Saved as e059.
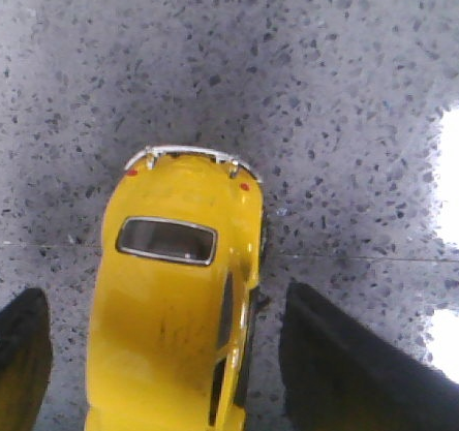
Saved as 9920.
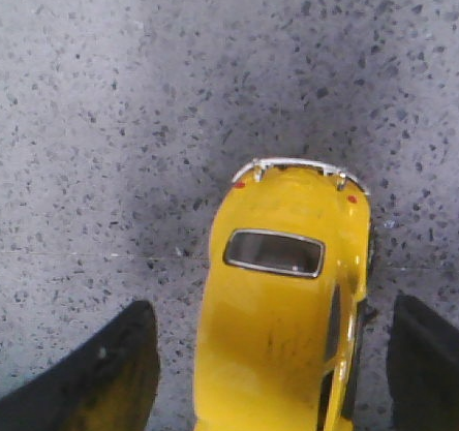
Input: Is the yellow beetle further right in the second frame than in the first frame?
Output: yes
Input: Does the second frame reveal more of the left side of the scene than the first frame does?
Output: yes
